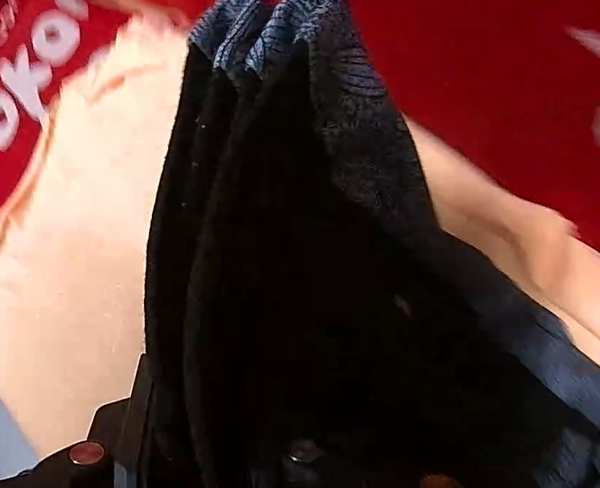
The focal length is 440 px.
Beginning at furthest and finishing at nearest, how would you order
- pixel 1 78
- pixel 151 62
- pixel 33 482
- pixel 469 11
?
1. pixel 1 78
2. pixel 151 62
3. pixel 469 11
4. pixel 33 482

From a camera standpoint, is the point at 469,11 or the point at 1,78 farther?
the point at 1,78

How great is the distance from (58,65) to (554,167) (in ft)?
1.623

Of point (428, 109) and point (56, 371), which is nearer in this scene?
point (428, 109)

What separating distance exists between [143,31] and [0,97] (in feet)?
0.864

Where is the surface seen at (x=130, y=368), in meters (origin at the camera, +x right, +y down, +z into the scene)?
(-0.141, 0.107, 0.345)

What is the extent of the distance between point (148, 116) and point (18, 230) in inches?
8.21

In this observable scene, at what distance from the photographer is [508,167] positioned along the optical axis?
261mm

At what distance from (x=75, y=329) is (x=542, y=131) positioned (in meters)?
0.410

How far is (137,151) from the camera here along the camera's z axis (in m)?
0.363

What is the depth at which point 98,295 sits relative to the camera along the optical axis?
1.192 feet

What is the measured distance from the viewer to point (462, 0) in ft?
0.606

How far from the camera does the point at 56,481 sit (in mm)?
60

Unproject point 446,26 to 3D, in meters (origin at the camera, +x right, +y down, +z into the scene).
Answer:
(0.085, -0.114, 0.210)

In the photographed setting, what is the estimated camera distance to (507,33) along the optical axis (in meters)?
0.185

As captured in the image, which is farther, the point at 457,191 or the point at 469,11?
the point at 457,191

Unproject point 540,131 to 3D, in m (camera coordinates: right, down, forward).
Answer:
(0.147, -0.065, 0.231)

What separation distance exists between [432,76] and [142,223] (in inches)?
9.87

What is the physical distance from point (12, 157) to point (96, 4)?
0.209 m

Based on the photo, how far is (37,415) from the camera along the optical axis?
38.8cm

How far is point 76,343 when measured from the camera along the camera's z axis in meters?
0.370

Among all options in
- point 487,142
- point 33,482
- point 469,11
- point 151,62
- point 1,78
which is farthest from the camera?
point 1,78

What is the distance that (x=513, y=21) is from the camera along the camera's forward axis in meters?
0.175
